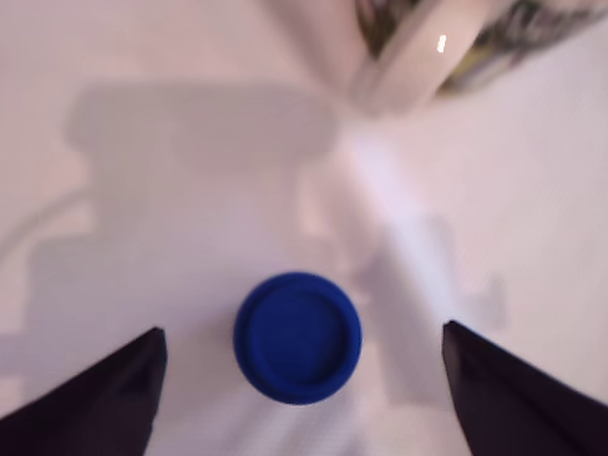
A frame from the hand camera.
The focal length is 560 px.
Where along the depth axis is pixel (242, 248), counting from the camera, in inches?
about 8.7 in
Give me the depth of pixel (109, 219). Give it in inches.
about 8.3 in
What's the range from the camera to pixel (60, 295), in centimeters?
about 20.3 cm
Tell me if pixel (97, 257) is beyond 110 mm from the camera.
yes
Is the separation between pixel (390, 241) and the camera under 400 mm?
yes
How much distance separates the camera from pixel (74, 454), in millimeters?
about 89 mm
